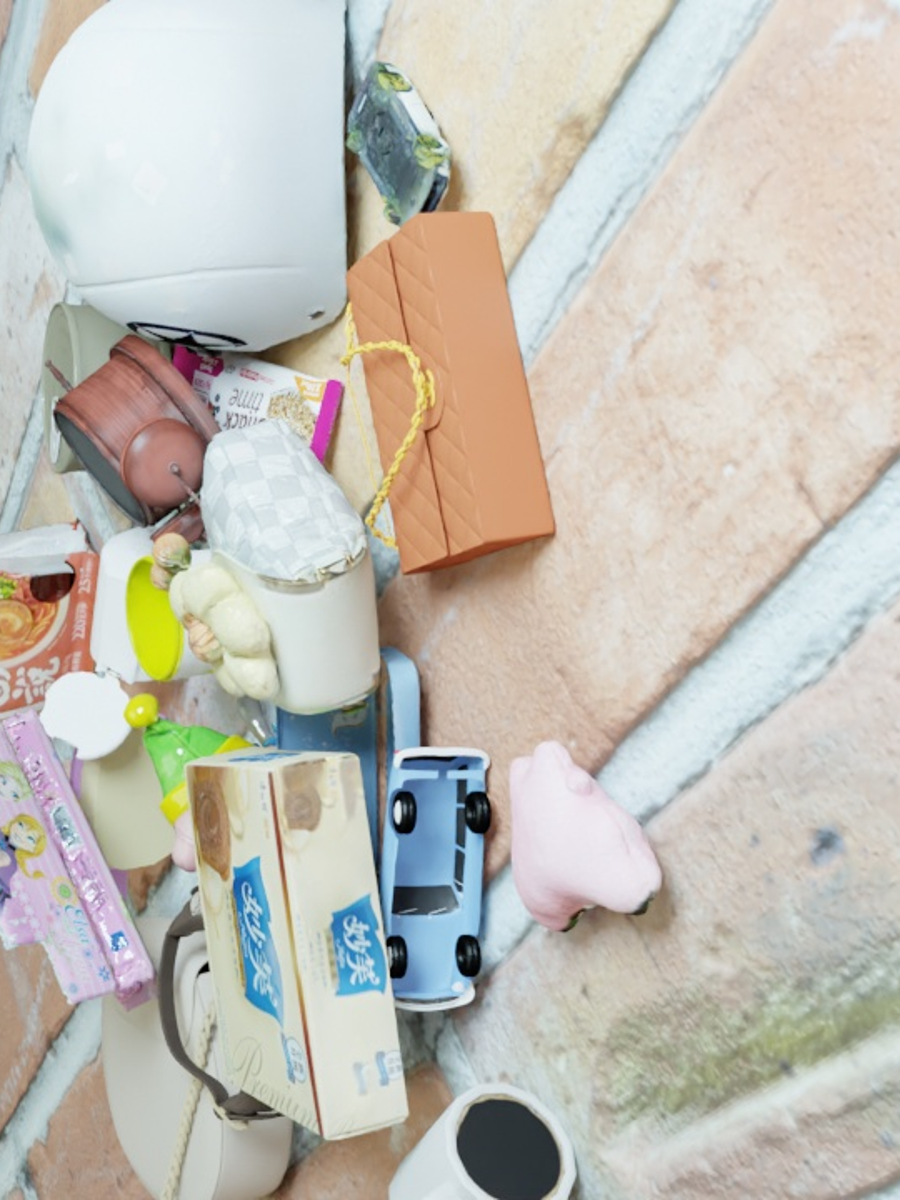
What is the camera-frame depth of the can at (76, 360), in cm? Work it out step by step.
Edges: (110, 318), (52, 467)
True span across the line of sight ≈ 12.1 cm
Span in the image = √((110 - 52)² + (467 - 318)²) = 160 px
Focal length ≈ 1530 px
Depth = focal length × true span / span in the image = 1530 × 12.1 / 160 = 115.7 cm
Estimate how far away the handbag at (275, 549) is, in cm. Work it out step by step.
Edges: (275, 420), (277, 707)
True span across the line of sight ≈ 16.8 cm
Span in the image = √((277 - 275)² + (707 - 420)²) = 287 px
Depth = focal length × true span / span in the image = 1530 × 16.8 / 287 = 89.6 cm
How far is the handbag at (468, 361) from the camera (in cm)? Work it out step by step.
Edges: (411, 218), (480, 556)
True span across the line of sight ≈ 18.5 cm
Span in the image = √((480 - 411)² + (556 - 218)²) = 345 px
Depth = focal length × true span / span in the image = 1530 × 18.5 / 345 = 82.0 cm
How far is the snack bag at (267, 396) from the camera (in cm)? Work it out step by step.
Edges: (172, 361), (342, 405)
True span across the line of sight ≈ 11.7 cm
Span in the image = √((342 - 172)² + (405 - 361)²) = 176 px
Depth = focal length × true span / span in the image = 1530 × 11.7 / 176 = 101.7 cm
